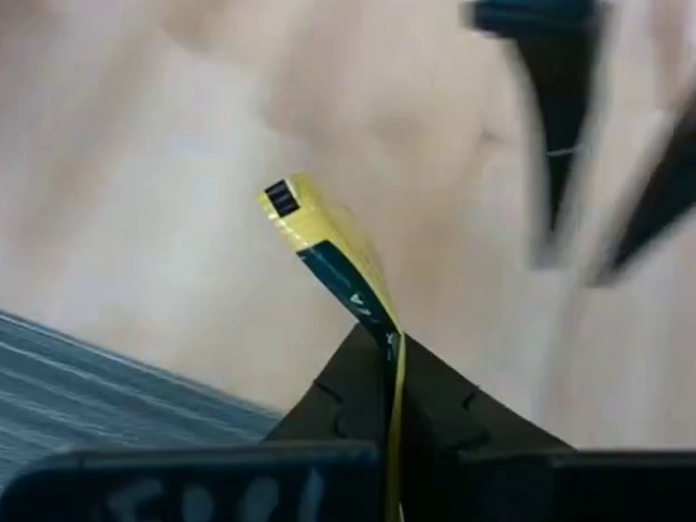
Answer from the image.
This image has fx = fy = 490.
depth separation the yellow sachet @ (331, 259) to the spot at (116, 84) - 8 cm
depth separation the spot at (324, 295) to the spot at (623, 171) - 4 cm
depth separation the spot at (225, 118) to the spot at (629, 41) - 6 cm
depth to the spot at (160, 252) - 16 cm
